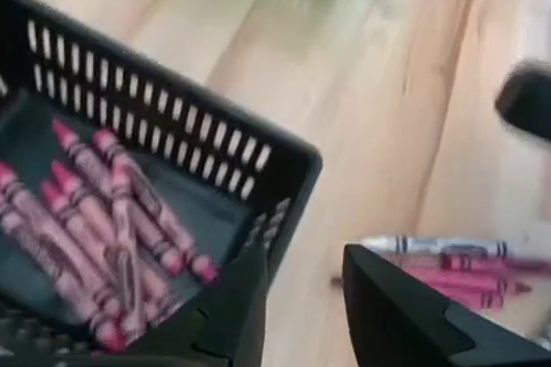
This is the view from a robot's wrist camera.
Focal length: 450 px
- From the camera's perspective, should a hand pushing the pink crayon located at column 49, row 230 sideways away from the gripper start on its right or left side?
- Right.
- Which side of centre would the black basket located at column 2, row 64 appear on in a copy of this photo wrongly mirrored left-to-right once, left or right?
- Right.
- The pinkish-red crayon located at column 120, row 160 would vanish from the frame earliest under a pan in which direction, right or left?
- Right.
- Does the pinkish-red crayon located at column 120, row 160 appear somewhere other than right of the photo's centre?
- Yes.
